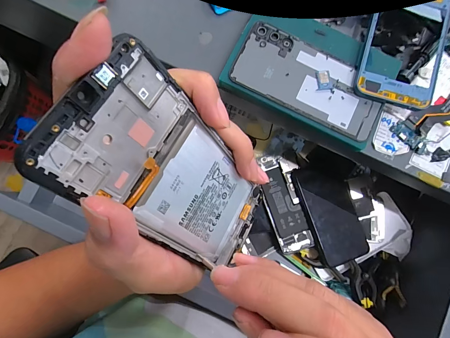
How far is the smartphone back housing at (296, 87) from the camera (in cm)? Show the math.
Opposite edges: (243, 45), (377, 115)
Physical size across the line of sight ~ 15.7 cm
Apparent size = sqrt((377 - 243)**2 + (115 - 45)**2) = 151 px
Focal length ~ 260 px
Distance from the camera = focal length * physical size / apparent size = 260 * 15.7 / 151 = 27.0 cm
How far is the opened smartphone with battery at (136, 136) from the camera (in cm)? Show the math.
Opposite edges: (65, 94), (238, 250)
Physical size across the line of sight ~ 13.7 cm
Apparent size = sqrt((238 - 65)**2 + (250 - 94)**2) = 233 px
Distance from the camera = focal length * physical size / apparent size = 260 * 13.7 / 233 = 15.3 cm
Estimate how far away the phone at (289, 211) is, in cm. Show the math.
Opposite edges: (273, 155), (295, 253)
Physical size across the line of sight ~ 15.7 cm
Apparent size = sqrt((295 - 273)**2 + (253 - 155)**2) = 100 px
Distance from the camera = focal length * physical size / apparent size = 260 * 15.7 / 100 = 40.8 cm
